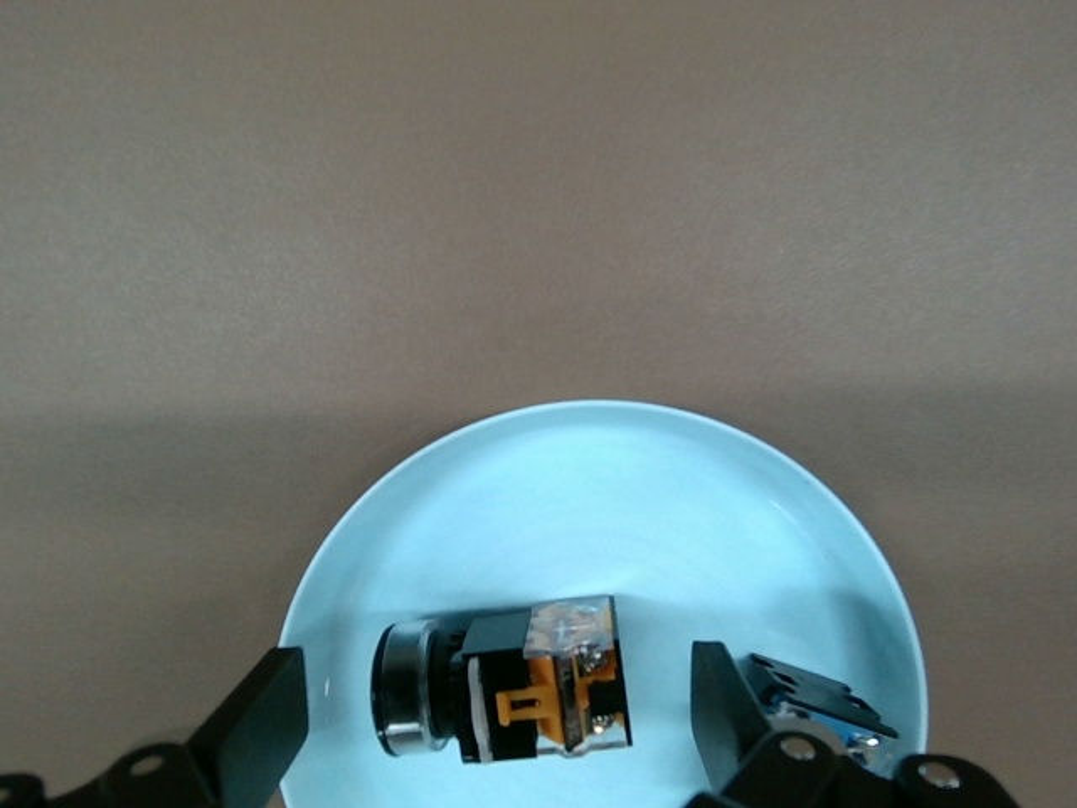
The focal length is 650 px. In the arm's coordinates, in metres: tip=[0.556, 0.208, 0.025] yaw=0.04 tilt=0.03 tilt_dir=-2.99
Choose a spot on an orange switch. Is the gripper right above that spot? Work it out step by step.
Orange switch: at (507, 682)
Going straight down, the gripper lands at: (505, 644)
Error right in the picture ≈ 0.001 m
Error up in the picture ≈ -0.008 m
Picture right, in the arm's axes = (cos(yaw), sin(yaw)) = (cos(0.04), sin(0.04)) = (0.999, 0.040)
Picture up, in the arm's axes = (-sin(yaw), cos(yaw)) = (-0.040, 0.999)
Move = error right × picture right + error up × picture up = 0.001 × (0.999, 0.040) + (-0.008) × (-0.040, 0.999) = (0.001, -0.008) m
Goal = tip + move = (0.556, 0.208) + (0.001, -0.008) = (0.557, 0.200) m
Distance to move = √(0.001² + (-0.008)²) = 0.008 m
Lined up (within 0.02 m)? 0.008 < 0.02, so yes
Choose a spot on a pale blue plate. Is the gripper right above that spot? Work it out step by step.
Pale blue plate: at (606, 507)
Going straight down, the gripper lands at: (505, 644)
Error right in the picture ≈ 0.029 m
Error up in the picture ≈ 0.030 m
Picture right, in the arm's axes = (cos(yaw), sin(yaw)) = (cos(0.04), sin(0.04)) = (0.999, 0.040)
Picture up, in the arm's axes = (-sin(yaw), cos(yaw)) = (-0.040, 0.999)
Move = error right × picture right + error up × picture up = 0.029 × (0.999, 0.040) + 0.030 × (-0.040, 0.999) = (0.028, 0.031) m
Goal = tip + move = (0.556, 0.208) + (0.028, 0.031) = (0.584, 0.239) m
Distance to move = √(0.028² + 0.031²) = 0.042 m
Lined up (within 0.02 m)? 0.042 ≥ 0.02, so no
